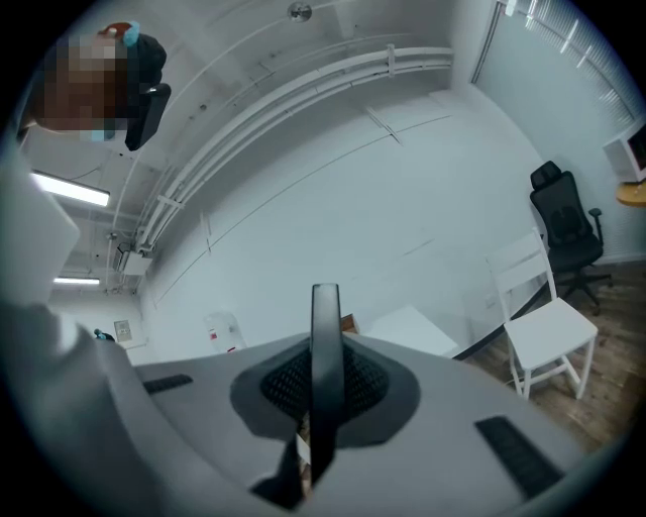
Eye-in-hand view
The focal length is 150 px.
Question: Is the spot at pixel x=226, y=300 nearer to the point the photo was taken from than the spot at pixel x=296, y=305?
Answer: No.

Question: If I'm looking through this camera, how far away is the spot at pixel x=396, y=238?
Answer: About 1.15 metres.

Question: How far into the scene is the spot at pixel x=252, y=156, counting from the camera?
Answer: Approximately 1.72 metres.

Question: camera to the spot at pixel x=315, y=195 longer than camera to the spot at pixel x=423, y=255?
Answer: Yes.

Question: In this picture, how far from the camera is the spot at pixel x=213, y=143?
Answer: 1.16 metres.

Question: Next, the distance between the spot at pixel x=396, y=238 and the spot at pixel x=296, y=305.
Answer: About 1.03 metres apart.

